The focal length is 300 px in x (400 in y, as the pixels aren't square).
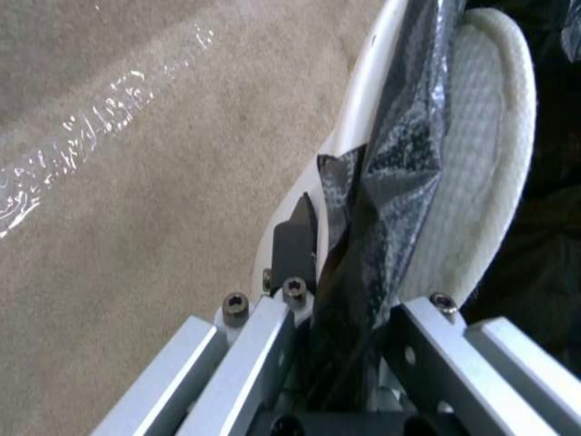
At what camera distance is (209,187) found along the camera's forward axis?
49.0 centimetres

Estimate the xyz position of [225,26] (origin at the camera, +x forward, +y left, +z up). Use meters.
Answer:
(0.612, 0.133, 0.295)

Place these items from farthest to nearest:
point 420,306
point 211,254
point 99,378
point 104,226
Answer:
point 211,254 → point 104,226 → point 99,378 → point 420,306

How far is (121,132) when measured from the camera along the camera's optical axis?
43.0cm

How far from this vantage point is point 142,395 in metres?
0.064

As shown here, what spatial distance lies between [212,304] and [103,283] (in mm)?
143

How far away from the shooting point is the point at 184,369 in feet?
0.232

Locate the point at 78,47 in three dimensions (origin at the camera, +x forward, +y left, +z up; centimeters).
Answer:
(42.0, 30.2, 18.0)

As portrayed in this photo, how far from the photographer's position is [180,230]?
441 millimetres

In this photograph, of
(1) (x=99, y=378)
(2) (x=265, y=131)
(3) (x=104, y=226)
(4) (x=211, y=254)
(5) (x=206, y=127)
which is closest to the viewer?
(1) (x=99, y=378)

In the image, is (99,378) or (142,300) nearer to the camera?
(99,378)

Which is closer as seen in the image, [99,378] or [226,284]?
[99,378]

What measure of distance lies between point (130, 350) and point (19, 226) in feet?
0.533

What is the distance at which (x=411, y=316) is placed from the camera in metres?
0.085

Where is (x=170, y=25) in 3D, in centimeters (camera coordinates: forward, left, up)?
(53.0, 21.5, 25.6)

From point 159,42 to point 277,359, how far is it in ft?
1.780

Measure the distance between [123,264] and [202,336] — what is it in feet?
1.186

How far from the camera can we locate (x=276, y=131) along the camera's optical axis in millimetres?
620

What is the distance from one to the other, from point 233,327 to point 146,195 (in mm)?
388

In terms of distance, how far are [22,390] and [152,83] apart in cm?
34.9

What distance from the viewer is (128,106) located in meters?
0.446

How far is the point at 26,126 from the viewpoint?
36.2cm

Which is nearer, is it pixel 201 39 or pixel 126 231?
pixel 126 231
